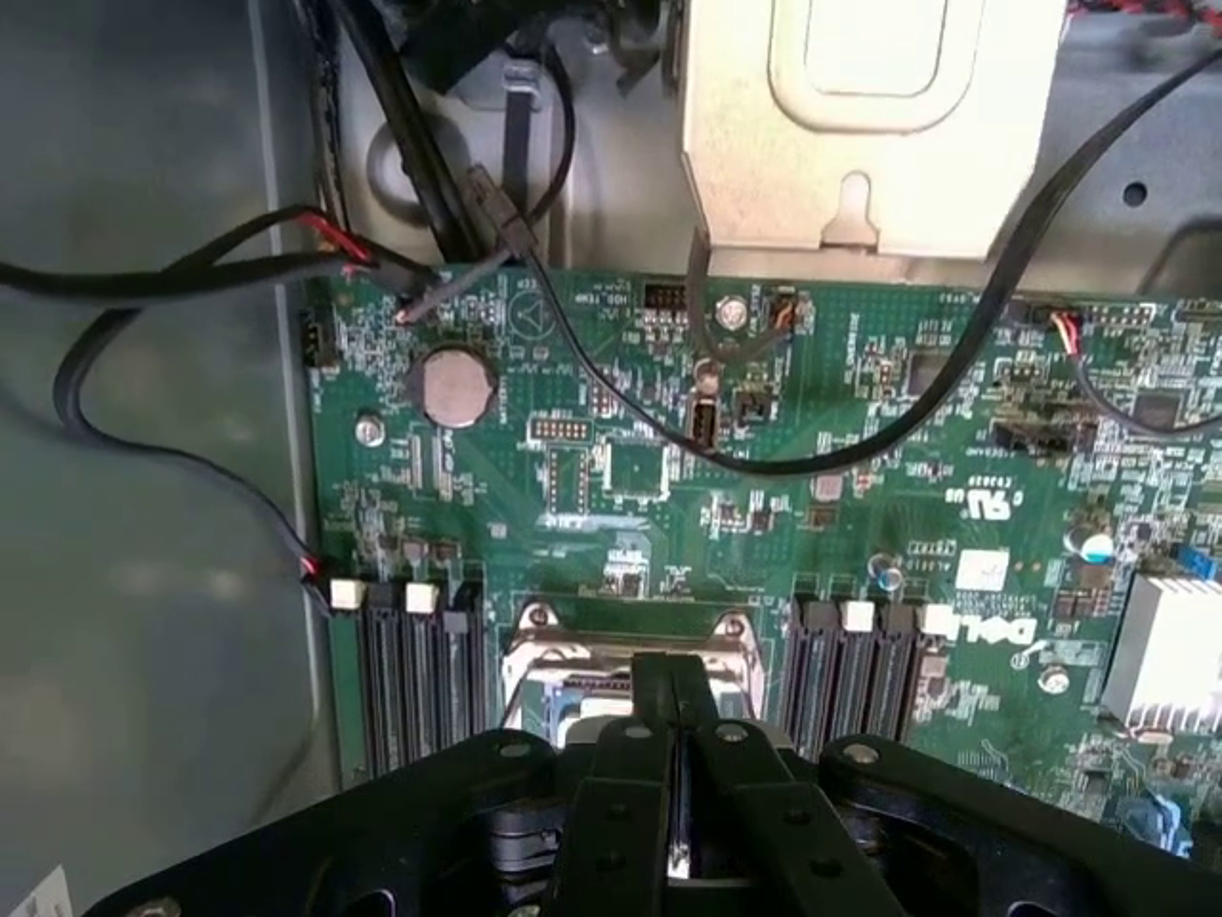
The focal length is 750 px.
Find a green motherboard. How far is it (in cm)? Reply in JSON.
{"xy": [554, 535], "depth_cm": 21.3}
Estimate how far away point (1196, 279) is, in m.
0.197
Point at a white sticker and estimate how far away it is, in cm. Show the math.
Pixel: (982, 568)
Endpoints: (957, 571), (1007, 571)
Size in the image = 1007 - 957 = 50 px
True size ~ 1.4 cm
Depth = focal length * true size / size in the image = 750 * 1.4 / 50 = 21.0 cm
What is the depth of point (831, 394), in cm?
19.7
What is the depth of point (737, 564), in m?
0.212
